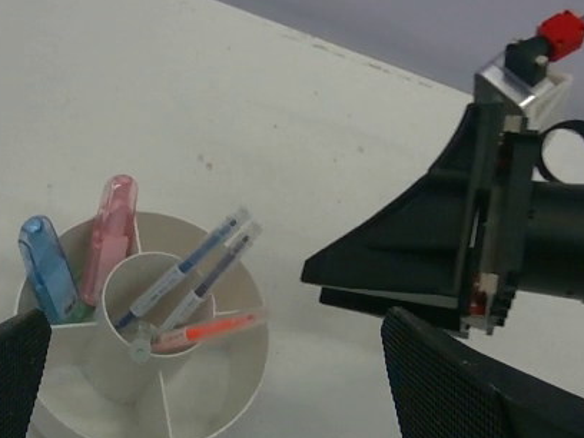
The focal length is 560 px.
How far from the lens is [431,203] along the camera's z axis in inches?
11.06

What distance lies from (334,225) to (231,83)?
0.185m

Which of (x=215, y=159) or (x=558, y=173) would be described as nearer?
(x=215, y=159)

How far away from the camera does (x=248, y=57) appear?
2.024 ft

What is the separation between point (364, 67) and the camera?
0.694 m

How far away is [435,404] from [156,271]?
8.85 inches

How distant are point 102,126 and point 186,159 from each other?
80mm

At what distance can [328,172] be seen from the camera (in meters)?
0.571

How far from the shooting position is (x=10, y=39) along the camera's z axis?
49.6 centimetres

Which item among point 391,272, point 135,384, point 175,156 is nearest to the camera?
point 391,272

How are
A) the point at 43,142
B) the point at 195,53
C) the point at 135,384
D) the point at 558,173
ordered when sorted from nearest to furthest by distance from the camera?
the point at 135,384 → the point at 43,142 → the point at 195,53 → the point at 558,173

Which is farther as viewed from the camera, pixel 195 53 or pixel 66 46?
pixel 195 53

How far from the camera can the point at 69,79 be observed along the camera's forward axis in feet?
1.637

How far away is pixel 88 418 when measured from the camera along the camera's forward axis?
0.340m

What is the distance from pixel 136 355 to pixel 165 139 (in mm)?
262

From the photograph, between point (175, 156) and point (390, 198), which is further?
point (390, 198)

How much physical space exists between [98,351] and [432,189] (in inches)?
8.19

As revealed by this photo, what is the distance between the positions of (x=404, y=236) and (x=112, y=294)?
16.3 cm

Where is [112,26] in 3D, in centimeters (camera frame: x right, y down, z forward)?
(-18.1, -19.4, 55.8)

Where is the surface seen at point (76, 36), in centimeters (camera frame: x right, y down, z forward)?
(-20.8, -17.6, 53.1)

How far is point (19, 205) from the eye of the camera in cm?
41.4

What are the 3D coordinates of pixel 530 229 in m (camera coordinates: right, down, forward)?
(0.110, 0.005, 0.269)

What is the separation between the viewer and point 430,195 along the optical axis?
283 millimetres
